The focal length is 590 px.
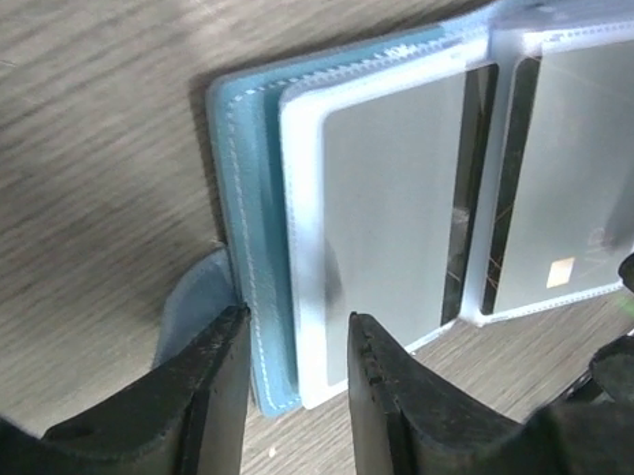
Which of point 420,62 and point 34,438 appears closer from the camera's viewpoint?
point 34,438

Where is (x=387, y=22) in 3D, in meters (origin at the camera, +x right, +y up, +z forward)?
(0.016, 0.050, 0.137)

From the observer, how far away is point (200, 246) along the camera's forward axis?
13.5 cm

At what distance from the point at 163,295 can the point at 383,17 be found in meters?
0.081

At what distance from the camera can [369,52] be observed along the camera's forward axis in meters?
0.131

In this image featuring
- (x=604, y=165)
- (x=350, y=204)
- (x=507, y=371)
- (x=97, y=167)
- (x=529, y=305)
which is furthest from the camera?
(x=507, y=371)

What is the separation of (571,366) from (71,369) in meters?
0.264

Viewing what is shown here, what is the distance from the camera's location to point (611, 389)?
0.150m

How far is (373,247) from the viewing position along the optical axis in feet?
0.494

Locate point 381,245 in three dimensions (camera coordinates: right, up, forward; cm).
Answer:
(1.7, -0.2, 15.2)

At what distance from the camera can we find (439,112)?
14.1 centimetres

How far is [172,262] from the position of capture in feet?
0.437

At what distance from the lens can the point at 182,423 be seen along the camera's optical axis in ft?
0.251

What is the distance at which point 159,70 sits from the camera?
4.38 inches

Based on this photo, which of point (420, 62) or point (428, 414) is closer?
point (428, 414)

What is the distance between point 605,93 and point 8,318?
0.153 m

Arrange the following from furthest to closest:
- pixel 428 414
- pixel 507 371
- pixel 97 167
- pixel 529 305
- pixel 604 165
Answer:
1. pixel 507 371
2. pixel 529 305
3. pixel 604 165
4. pixel 97 167
5. pixel 428 414

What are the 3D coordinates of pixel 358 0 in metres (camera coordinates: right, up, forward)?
(0.009, 0.052, 0.130)

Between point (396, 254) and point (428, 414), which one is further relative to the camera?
point (396, 254)

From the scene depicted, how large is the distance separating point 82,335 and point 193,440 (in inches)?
2.46

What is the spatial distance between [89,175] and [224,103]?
3.0 cm

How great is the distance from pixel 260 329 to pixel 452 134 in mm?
69

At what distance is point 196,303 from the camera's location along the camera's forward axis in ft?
0.457
